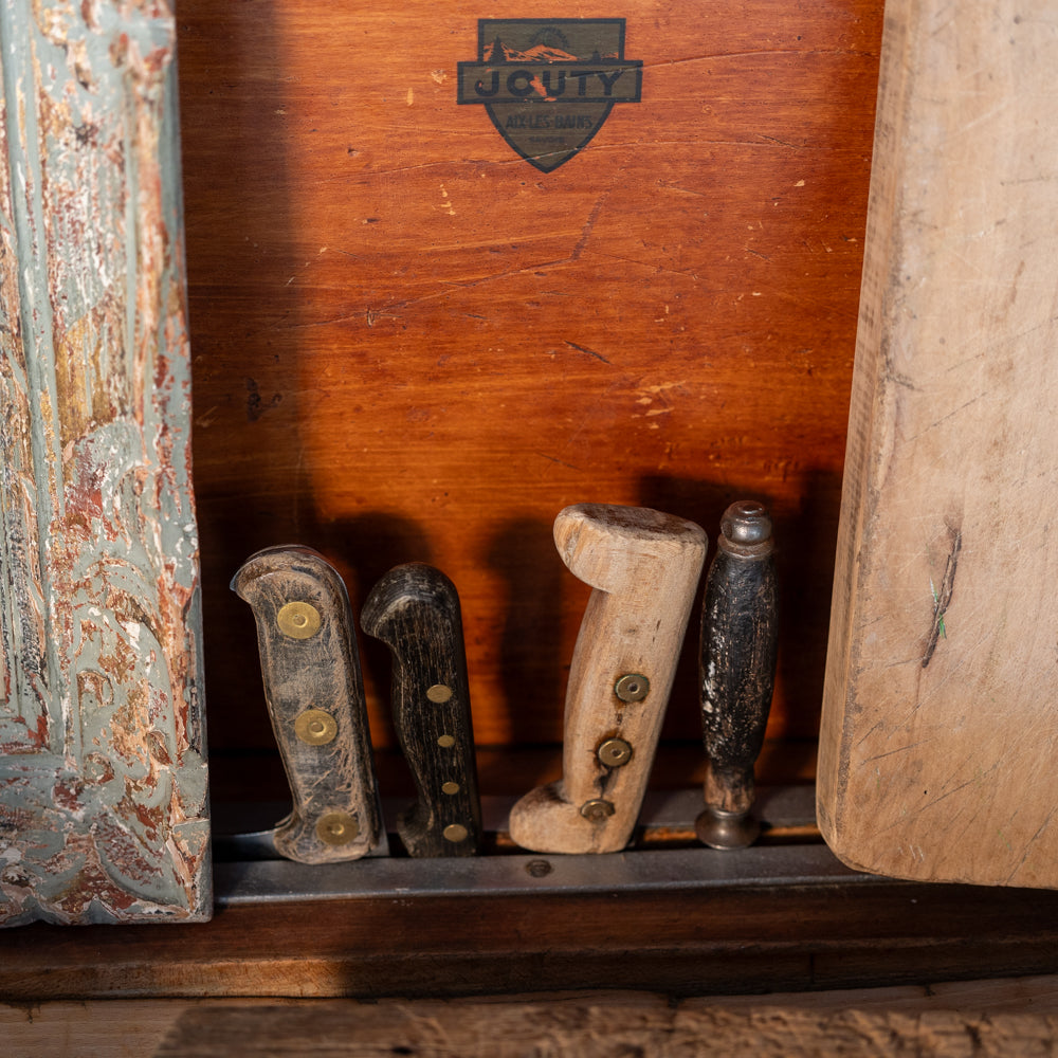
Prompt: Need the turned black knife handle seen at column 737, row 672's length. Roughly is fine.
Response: 12 centimetres.

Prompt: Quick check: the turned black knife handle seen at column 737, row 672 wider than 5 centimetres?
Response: No.

